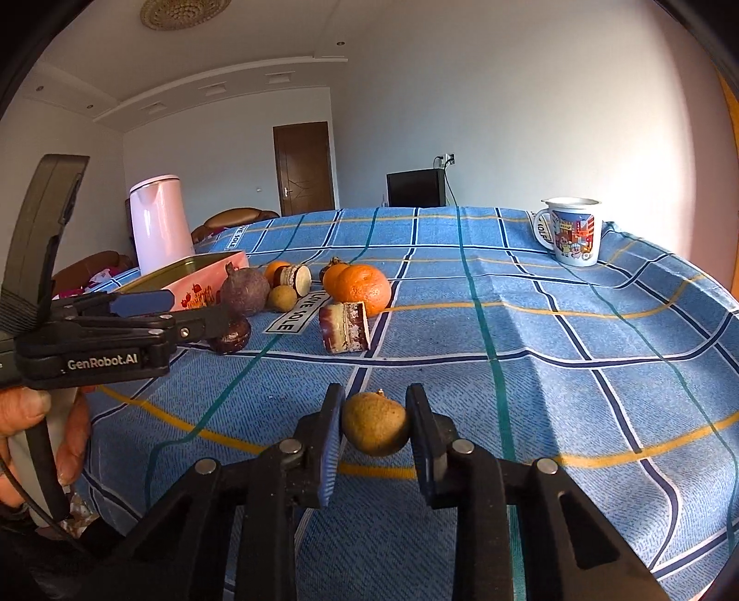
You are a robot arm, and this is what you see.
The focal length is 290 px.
the point at x=437, y=268 range from camera: 34.5 centimeters
nearest pick (the point at x=337, y=418, the point at x=462, y=456): The point at x=462, y=456
the small tan longan at pixel x=375, y=424 distance from lens: 9.5 centimeters
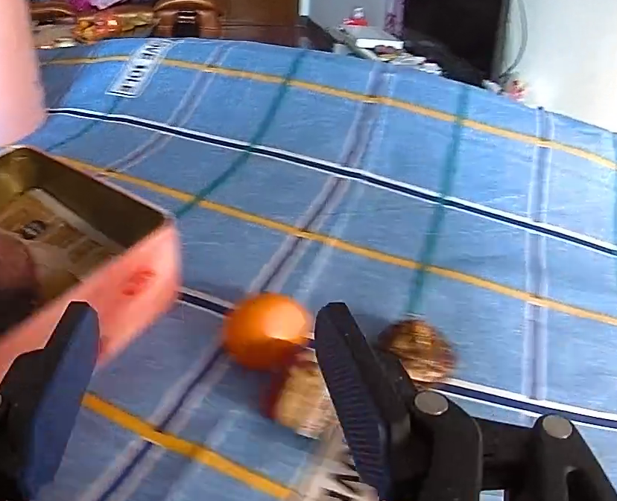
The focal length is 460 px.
the loose orange at pixel x=267, y=332 range from camera: 19.3 centimeters
nearest pick (the point at x=377, y=400, the point at x=524, y=15): The point at x=377, y=400
the point at x=95, y=60 distance from lens: 43.4 centimeters
